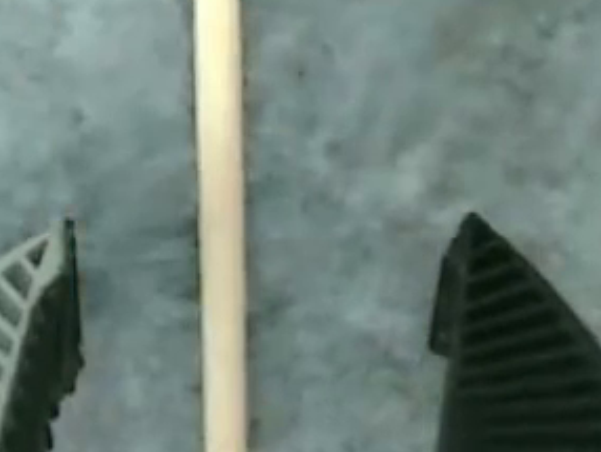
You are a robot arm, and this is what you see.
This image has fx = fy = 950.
Query: depth from camera for point [591, 135]
(in metres) Number only.
Result: 0.135
Query: Tell me if the chopstick seen at [221, 261] is nearer to the camera than 0.06 meters. Return a boolean.
Result: False
Query: please estimate depth for point [511, 116]
(in metres) Number only.
Result: 0.131
